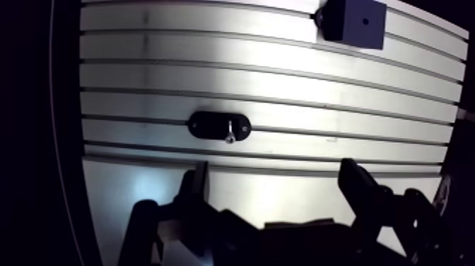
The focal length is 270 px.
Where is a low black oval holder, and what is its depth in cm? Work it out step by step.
Position in the image: (209, 125)
Endpoints: (185, 124), (251, 129)
Size in the image = √((251 - 185)² + (129 - 124)²) = 66 px
Physical size ≈ 11.0 cm
Distance from the camera = focal length × physical size / size in the image = 270 × 11.0 / 66 = 45.0 cm
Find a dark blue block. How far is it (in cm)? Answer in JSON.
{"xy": [340, 25], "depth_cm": 35.1}
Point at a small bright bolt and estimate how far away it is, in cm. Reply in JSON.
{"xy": [230, 132], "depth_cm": 41.5}
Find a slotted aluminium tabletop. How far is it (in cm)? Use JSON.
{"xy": [134, 77], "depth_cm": 42.5}
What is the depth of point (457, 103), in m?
0.46
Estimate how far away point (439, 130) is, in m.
0.47
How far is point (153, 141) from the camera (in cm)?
46.2
